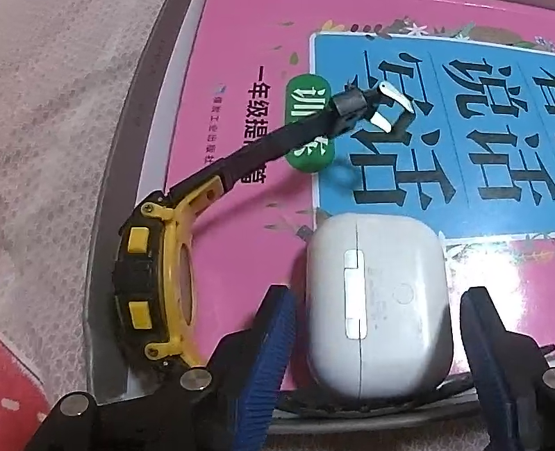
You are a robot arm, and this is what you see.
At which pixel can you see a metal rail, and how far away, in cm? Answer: The camera can't see the metal rail from here.
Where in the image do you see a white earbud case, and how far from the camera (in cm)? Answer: column 379, row 308, 11.6 cm
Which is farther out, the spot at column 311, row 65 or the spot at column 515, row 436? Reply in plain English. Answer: The spot at column 311, row 65 sits farther back.
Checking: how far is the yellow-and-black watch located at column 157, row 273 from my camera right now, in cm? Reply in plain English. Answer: Estimated at 10.7 cm.
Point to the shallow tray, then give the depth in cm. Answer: column 146, row 99, 15.6 cm
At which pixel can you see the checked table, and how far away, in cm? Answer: No checked table in view, so I can't say.
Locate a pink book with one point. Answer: column 459, row 71
